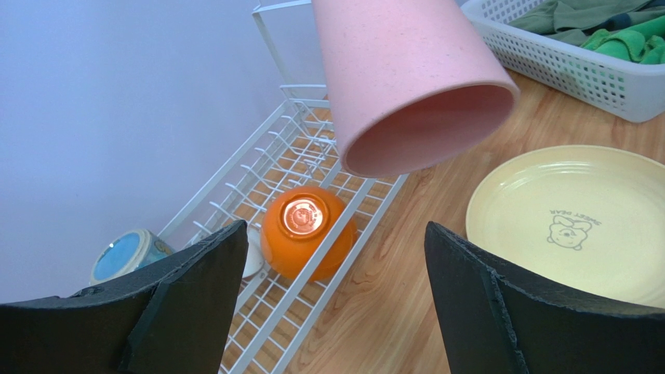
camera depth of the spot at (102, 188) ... 49 cm
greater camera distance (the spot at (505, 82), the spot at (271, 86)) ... the spot at (271, 86)
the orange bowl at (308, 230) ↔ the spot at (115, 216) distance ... 34 cm
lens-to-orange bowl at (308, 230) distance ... 36 cm
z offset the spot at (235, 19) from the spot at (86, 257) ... 9 cm
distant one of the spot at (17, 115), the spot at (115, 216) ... the spot at (115, 216)
